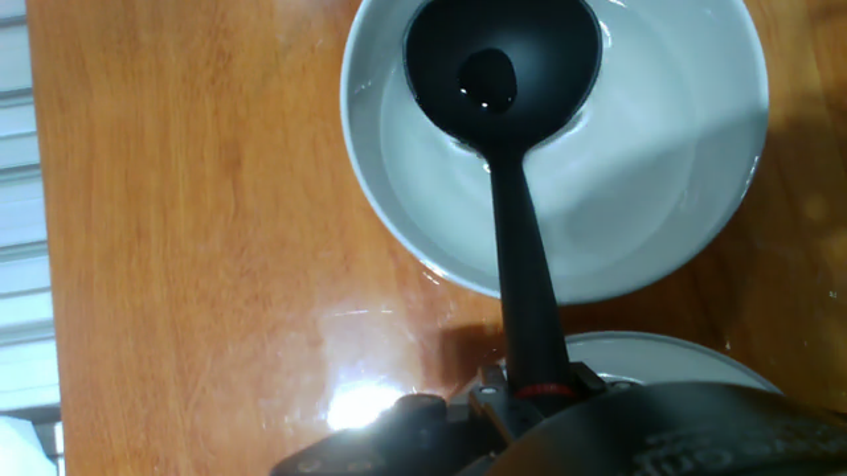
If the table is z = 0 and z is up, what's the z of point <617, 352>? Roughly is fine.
About 8 centimetres.
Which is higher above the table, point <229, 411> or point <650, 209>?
Point <650, 209>.
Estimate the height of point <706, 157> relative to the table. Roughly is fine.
About 4 centimetres.
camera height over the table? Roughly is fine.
About 33 centimetres.
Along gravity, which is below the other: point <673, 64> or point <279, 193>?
Point <279, 193>.
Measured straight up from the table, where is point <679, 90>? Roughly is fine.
About 3 centimetres.
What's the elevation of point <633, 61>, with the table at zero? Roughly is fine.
About 2 centimetres.
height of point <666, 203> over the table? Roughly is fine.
About 3 centimetres.
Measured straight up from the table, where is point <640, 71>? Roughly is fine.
About 2 centimetres.
